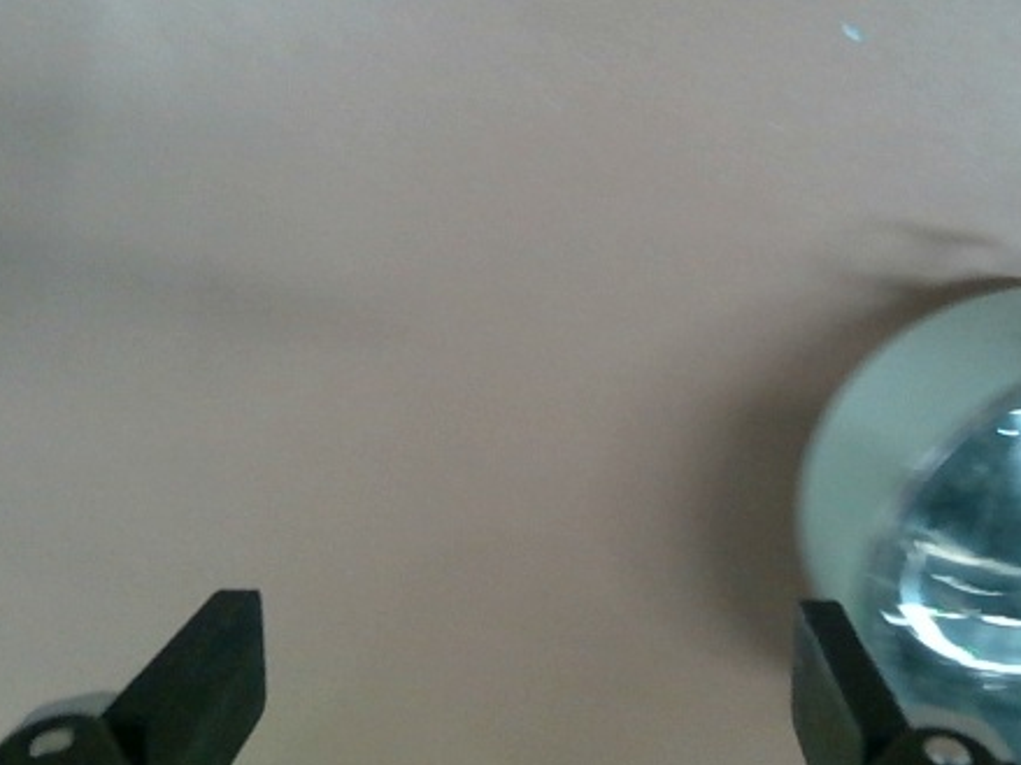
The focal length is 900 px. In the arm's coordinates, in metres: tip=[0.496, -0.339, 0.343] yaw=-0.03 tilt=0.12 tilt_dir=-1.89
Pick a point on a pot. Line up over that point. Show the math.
Pot: pixel (926, 435)
Where the gripper would land: (589, 289)
Error right in the picture: about 0.148 m
Error up in the picture: about -0.043 m
Picture right, in the arm's axes = (cos(yaw), sin(yaw)) = (cos(-0.03), sin(-0.03)) = (1.000, -0.030)
Picture up, in the arm's axes = (-sin(yaw), cos(yaw)) = (0.030, 1.000)
Move = error right * picture right + error up * picture up = 0.148 * (1.000, -0.030) + (-0.043) * (0.030, 1.000) = (0.147, -0.047) m
New position = tip + move = (0.496, -0.339) + (0.147, -0.047) = (0.643, -0.386) m
Length of the move = sqrt(0.147^2 + (-0.047)^2) = 0.154 m
Lined up already (within 0.02 m)? 0.154 >= 0.02, so no
